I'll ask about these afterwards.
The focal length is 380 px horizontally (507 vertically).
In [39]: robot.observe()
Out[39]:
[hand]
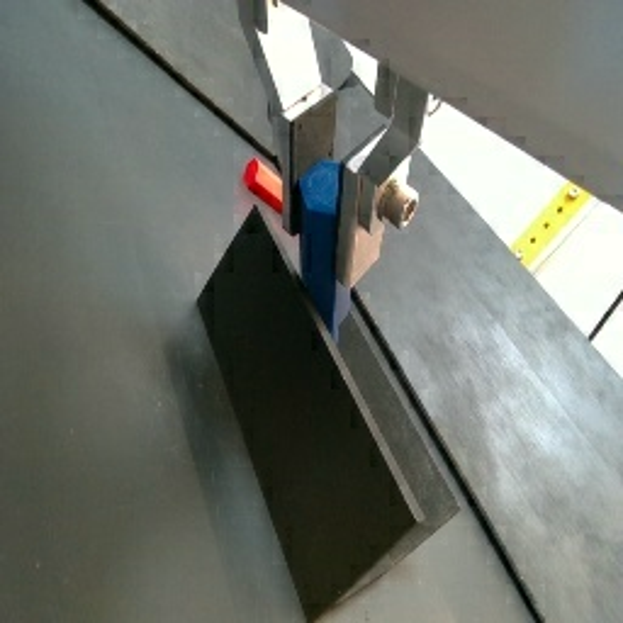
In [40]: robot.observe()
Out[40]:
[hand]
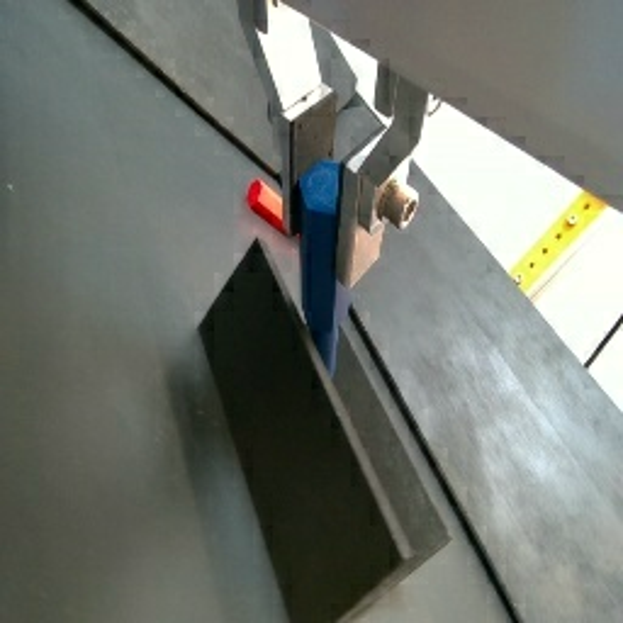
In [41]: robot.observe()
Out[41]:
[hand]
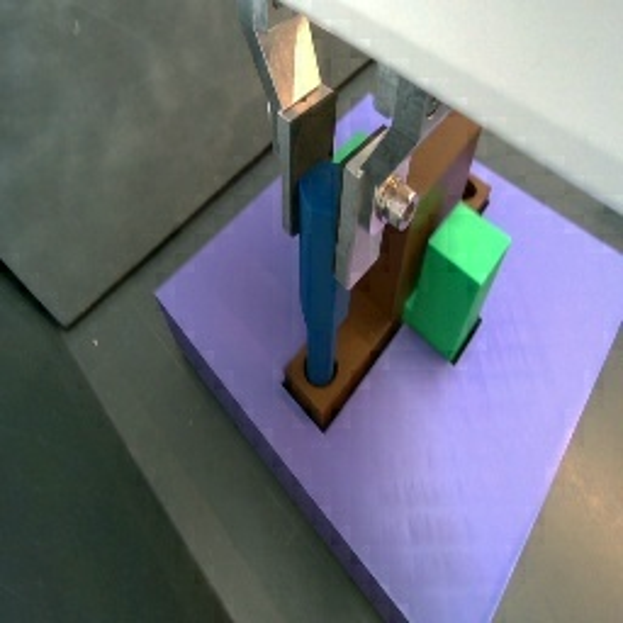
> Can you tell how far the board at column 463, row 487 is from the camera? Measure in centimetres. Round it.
19
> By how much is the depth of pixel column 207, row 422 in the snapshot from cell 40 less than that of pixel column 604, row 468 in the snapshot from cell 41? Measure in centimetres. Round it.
8
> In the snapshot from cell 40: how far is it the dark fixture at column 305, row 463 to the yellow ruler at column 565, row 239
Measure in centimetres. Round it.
47
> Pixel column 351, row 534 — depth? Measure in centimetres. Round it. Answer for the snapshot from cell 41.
18
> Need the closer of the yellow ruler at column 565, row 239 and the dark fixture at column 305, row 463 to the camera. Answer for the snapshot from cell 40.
dark fixture
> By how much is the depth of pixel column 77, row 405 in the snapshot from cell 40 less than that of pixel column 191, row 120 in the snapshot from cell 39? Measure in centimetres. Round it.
24
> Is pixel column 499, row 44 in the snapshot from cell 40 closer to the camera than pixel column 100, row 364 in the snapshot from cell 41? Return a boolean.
true
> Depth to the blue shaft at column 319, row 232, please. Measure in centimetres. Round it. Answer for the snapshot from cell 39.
14
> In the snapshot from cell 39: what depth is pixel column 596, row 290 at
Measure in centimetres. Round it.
46
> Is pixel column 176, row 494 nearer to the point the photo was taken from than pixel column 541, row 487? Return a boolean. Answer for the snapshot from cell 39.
true
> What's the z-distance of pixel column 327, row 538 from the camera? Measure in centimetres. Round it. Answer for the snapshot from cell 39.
13
